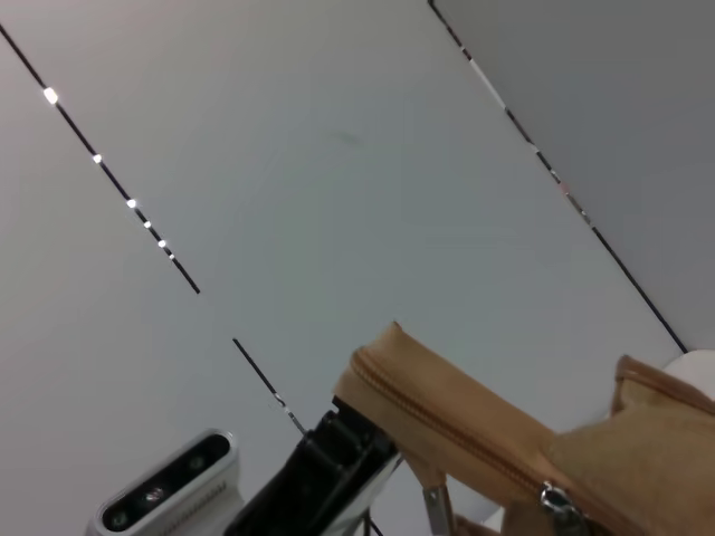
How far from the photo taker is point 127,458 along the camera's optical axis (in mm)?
726

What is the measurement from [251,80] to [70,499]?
0.491 m

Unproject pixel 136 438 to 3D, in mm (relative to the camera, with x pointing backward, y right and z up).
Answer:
(-728, -244, -180)

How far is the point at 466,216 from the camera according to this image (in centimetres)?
78.4

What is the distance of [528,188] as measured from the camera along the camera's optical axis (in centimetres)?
79.2

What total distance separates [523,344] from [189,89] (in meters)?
0.477

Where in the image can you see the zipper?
[447, 429]

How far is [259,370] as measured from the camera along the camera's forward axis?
75.2cm

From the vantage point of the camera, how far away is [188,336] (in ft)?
2.434

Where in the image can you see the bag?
(469, 429)

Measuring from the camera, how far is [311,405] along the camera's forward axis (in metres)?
0.755

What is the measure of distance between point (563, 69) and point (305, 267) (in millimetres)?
341

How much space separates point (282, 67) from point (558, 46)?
301mm

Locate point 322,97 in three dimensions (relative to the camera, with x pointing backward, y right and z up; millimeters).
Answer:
(-773, -49, 196)

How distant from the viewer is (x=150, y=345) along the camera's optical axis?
2.416ft

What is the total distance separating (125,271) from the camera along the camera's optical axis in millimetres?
738
